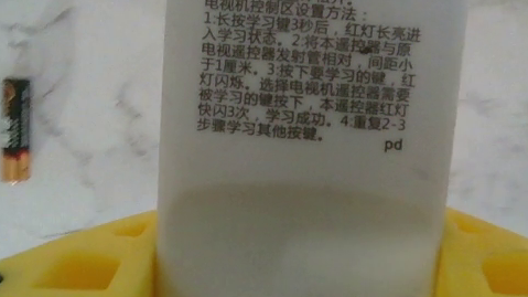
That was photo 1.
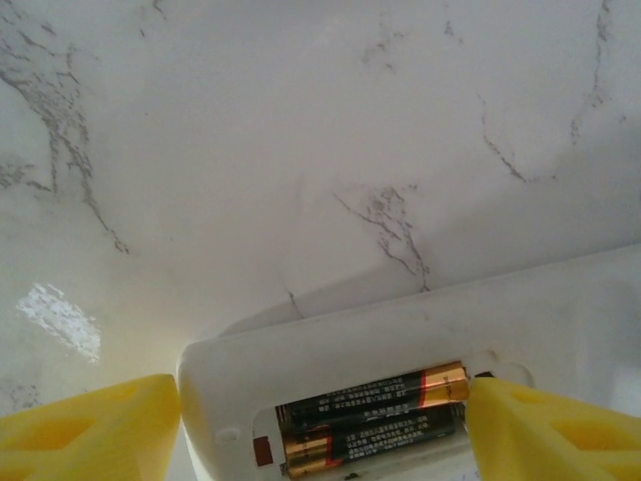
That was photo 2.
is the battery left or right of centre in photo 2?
right
